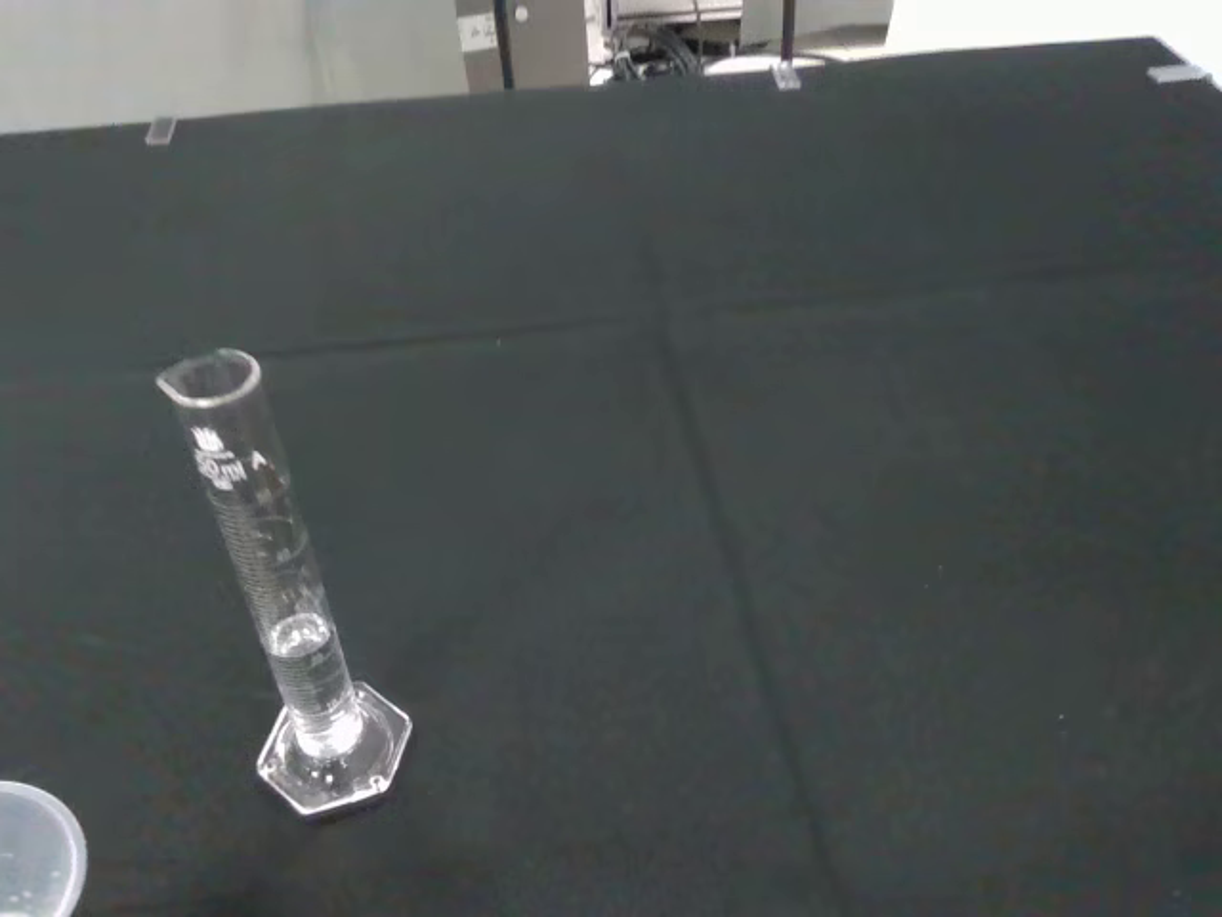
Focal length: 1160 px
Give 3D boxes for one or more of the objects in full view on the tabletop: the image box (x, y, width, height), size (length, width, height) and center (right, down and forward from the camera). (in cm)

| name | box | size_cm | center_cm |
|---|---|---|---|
| clear glass graduated cylinder | [158, 350, 205, 410] | [2.6, 2.6, 19.3] | [-11.6, 5.0, 41.7] |

